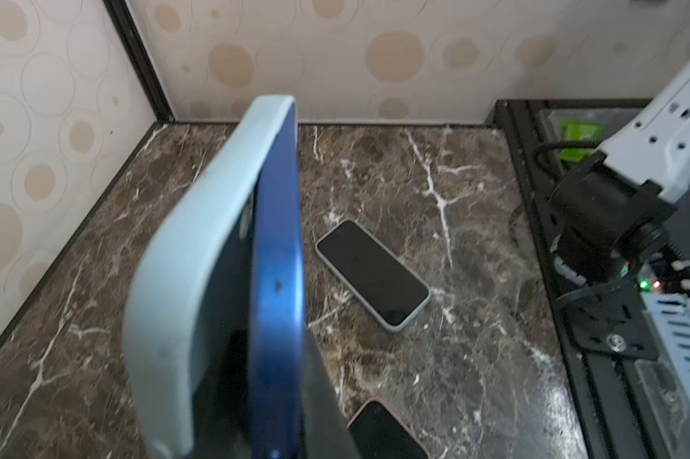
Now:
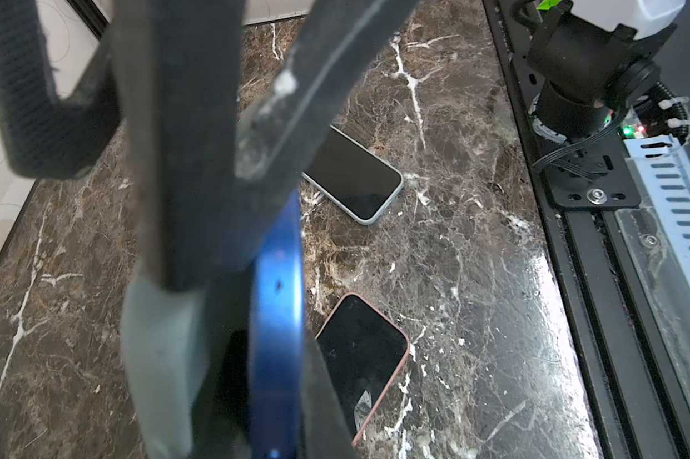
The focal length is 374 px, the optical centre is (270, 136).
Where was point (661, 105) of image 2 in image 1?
[674, 266]
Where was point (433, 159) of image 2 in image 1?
[459, 278]
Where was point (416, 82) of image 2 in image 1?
[445, 203]
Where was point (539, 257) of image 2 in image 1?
[561, 394]
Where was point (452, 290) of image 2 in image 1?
[475, 414]
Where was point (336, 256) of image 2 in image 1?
[362, 358]
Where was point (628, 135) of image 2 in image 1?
[644, 288]
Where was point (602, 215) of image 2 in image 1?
[622, 363]
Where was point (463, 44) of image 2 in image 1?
[489, 176]
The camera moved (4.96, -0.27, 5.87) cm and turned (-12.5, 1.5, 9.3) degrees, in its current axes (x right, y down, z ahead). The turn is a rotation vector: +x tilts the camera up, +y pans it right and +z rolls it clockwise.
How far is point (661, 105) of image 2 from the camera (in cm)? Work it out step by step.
Same point in image 1: (674, 266)
Lens distortion: small, but non-square pixels can throw off triangulation
Depth by eye ≈ 39.0 cm
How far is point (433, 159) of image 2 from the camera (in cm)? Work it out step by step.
Same point in image 1: (459, 278)
Lens distortion: small, but non-square pixels can throw off triangulation
Depth by eye ≈ 44.0 cm
